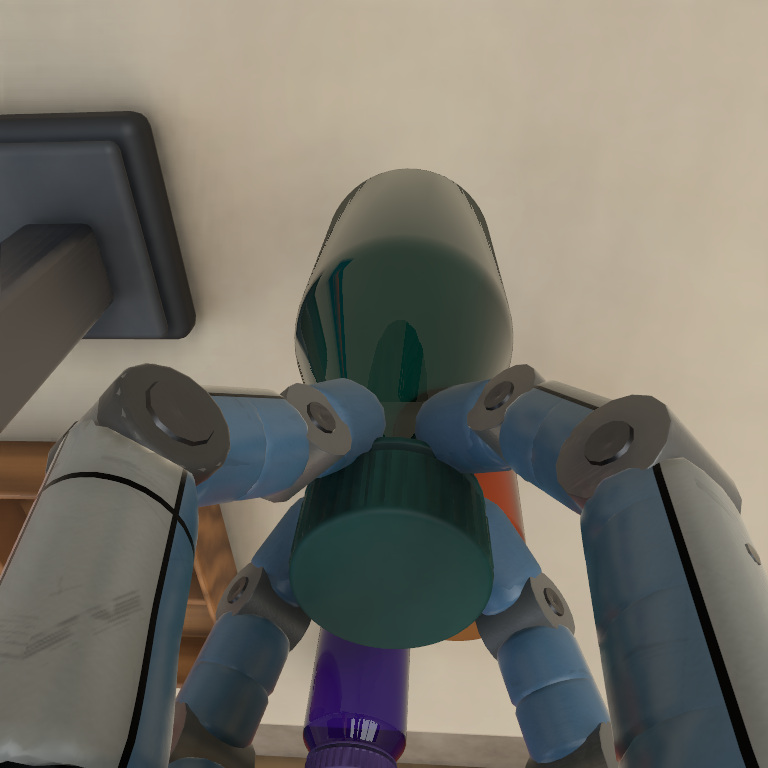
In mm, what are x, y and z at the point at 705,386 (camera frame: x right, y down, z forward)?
(190, 1, 382)

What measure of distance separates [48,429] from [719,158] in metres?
0.431

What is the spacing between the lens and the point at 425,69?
0.964 feet

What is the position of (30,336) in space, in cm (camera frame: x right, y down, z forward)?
(-14.3, -1.9, 26.3)

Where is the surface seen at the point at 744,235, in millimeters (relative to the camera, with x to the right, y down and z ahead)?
(183, -75, 328)

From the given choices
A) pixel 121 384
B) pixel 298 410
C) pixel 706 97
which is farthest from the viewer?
pixel 706 97

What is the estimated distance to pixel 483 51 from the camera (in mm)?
288

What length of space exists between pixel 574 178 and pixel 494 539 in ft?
0.807

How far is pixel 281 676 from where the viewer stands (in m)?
0.599

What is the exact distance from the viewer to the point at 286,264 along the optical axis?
355 mm

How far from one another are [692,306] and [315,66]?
232 millimetres

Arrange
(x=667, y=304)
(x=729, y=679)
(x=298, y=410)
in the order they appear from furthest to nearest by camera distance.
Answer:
1. (x=667, y=304)
2. (x=298, y=410)
3. (x=729, y=679)

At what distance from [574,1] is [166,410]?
0.927ft

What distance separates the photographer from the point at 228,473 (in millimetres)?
79

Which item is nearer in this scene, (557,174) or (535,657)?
(535,657)

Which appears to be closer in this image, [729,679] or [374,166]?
[729,679]

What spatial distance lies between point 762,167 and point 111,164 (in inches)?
12.00

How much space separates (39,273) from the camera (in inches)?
10.61

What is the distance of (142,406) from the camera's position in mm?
69

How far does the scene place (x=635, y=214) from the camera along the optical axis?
326 millimetres

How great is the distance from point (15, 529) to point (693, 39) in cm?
51.0

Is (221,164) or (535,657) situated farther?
(221,164)

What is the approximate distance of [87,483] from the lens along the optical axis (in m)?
0.060
